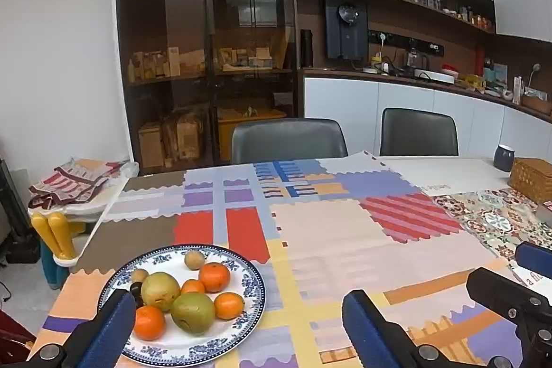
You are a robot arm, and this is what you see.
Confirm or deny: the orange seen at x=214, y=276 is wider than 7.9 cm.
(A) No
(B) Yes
A
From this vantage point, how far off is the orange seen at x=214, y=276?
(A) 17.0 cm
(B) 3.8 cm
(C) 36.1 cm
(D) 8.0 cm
C
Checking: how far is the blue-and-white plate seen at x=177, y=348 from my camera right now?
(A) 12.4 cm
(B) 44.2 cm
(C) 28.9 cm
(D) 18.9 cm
C
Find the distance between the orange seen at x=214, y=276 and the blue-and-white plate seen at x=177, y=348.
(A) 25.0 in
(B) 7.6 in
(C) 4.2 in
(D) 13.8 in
C
